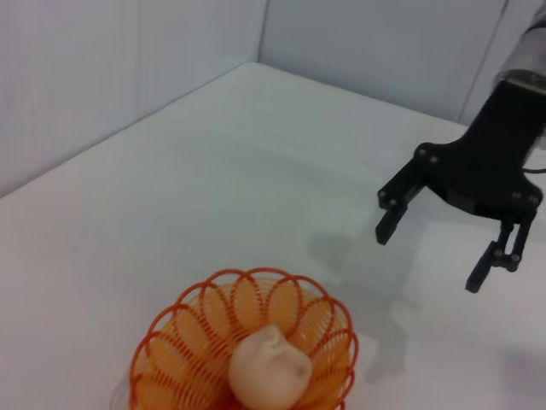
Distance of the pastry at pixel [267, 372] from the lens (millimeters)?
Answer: ~363 millimeters
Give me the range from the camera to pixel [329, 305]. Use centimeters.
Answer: ~44.6 centimeters
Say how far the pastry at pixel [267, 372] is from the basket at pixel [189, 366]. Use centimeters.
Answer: ~6.4 centimeters
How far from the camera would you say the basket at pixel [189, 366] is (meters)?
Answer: ~0.390 meters
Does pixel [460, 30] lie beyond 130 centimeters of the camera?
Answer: No
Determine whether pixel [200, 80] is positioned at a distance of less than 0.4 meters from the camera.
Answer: No
